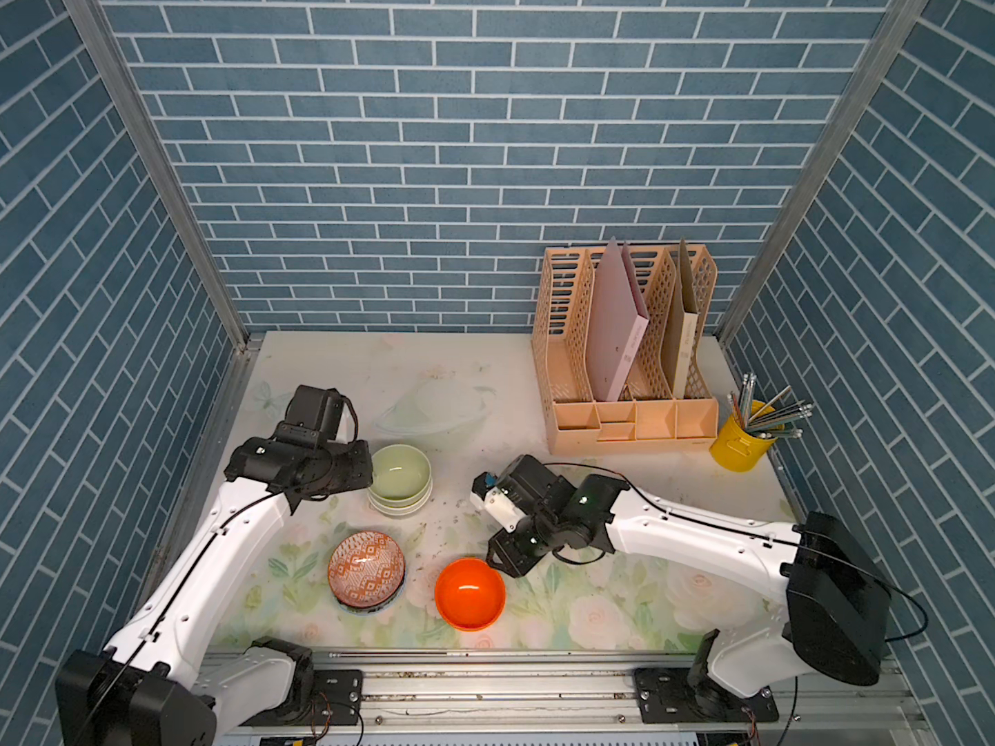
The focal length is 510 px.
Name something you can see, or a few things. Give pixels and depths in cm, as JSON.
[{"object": "white bowl", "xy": [410, 513], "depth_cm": 87.4}, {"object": "red patterned bowl", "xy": [366, 570], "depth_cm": 83.7}, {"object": "cream bowl", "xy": [415, 502], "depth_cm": 86.6}, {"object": "pens bundle in cup", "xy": [771, 419], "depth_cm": 95.6}, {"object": "aluminium mounting rail", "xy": [422, 689], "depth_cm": 77.2}, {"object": "beige folder", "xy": [680, 339], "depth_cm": 90.3}]
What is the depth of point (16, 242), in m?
0.642
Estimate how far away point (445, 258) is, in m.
1.100
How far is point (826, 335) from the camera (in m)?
0.927
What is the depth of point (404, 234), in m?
1.055
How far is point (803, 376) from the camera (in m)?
0.992
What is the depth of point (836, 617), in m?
0.423
